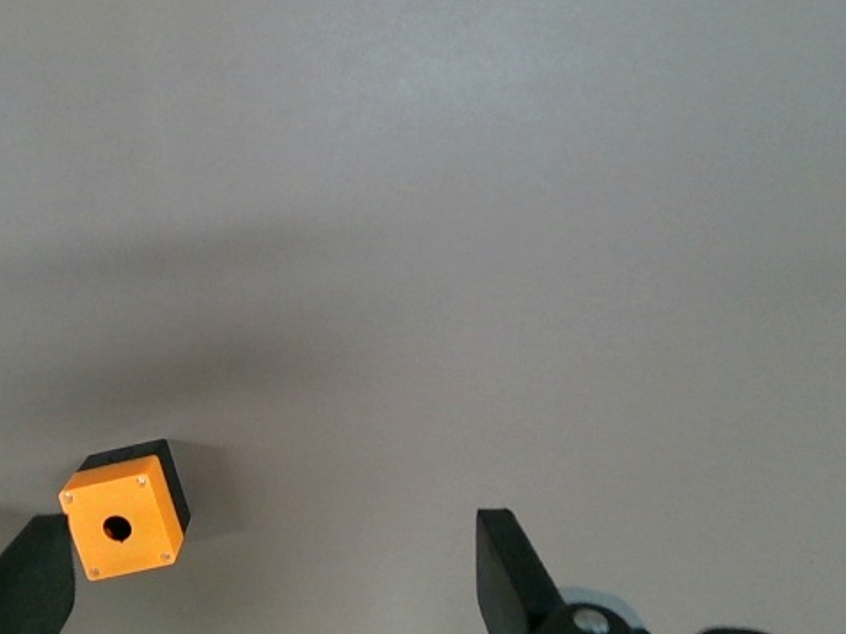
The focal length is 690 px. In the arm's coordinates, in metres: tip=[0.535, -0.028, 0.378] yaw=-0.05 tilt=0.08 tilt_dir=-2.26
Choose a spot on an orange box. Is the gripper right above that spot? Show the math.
Orange box: pixel (125, 505)
Where the gripper would land: (324, 263)
Error right in the picture ≈ -0.148 m
Error up in the picture ≈ -0.175 m
Picture right, in the arm's axes = (cos(yaw), sin(yaw)) = (cos(-0.05), sin(-0.05)) = (0.999, -0.050)
Picture up, in the arm's axes = (-sin(yaw), cos(yaw)) = (0.050, 0.999)
Move = error right × picture right + error up × picture up = -0.148 × (0.999, -0.050) + (-0.175) × (0.050, 0.999) = (-0.157, -0.167) m
New position = tip + move = (0.535, -0.028) + (-0.157, -0.167) = (0.378, -0.195) m
Distance to move = √((-0.157)² + (-0.167)²) = 0.229 m
Lined up (within 0.02 m)? 0.229 ≥ 0.02, so no
